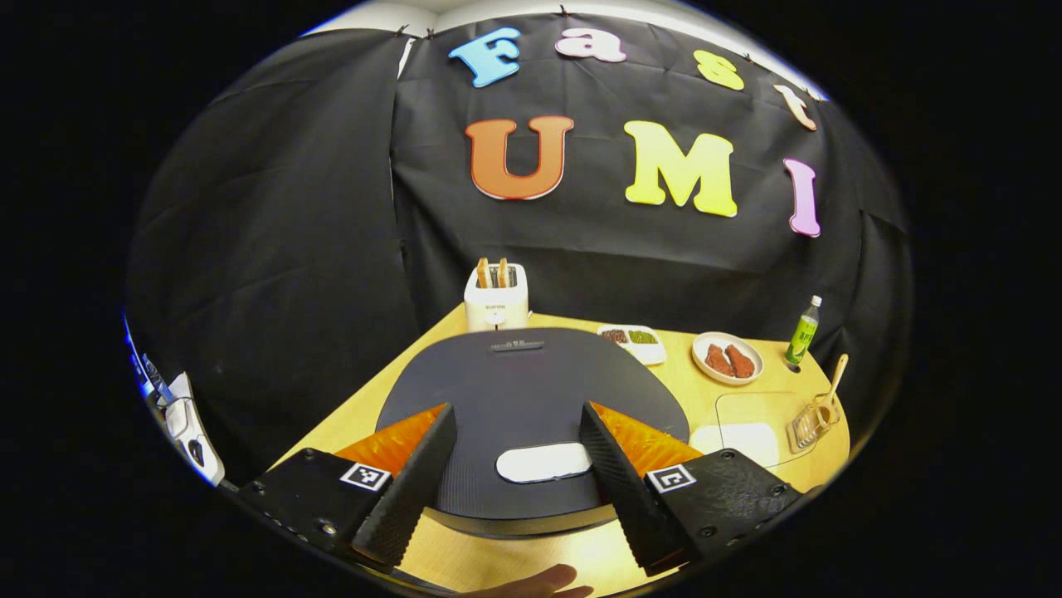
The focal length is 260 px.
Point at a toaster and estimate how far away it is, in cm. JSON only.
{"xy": [496, 297], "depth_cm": 47.1}
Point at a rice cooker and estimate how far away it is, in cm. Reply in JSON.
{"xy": [531, 399], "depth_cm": 17.0}
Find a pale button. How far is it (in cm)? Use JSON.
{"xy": [543, 462], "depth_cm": 11.5}
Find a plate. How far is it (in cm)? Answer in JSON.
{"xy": [728, 358], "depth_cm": 48.9}
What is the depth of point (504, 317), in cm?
47.8
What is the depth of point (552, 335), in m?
0.267
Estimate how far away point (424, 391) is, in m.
0.172
